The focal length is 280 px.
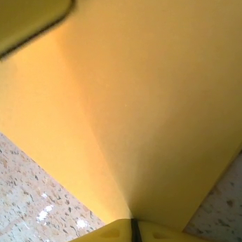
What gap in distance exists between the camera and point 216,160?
0.06 m

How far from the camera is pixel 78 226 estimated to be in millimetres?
117

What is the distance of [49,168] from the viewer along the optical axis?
0.11m

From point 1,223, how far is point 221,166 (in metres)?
0.17

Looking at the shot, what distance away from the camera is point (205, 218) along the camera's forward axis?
0.234ft

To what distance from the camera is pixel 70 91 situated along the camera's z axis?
0.08 m

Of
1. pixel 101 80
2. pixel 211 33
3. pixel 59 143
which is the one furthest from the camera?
pixel 59 143

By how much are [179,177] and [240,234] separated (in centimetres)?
2.1

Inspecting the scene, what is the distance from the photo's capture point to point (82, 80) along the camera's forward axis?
7.8cm

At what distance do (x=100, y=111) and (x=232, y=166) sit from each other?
38 mm

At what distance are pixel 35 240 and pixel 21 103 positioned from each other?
0.294 ft

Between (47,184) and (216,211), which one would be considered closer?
(216,211)

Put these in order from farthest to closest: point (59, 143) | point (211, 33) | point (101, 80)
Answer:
point (59, 143) > point (101, 80) > point (211, 33)

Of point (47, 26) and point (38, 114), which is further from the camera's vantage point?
point (38, 114)

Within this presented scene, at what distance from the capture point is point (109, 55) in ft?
0.23

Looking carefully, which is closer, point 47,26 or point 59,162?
point 47,26

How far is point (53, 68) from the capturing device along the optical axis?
3.31 inches

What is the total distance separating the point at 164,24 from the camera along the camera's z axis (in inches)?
2.24

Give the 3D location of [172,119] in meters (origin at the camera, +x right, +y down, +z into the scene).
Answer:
(0.012, 0.000, 0.065)

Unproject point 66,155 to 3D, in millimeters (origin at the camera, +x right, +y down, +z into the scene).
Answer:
(-19, 12, 99)

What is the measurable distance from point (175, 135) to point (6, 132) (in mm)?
84

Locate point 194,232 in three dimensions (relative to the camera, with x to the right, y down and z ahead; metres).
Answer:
(0.021, 0.032, 0.076)
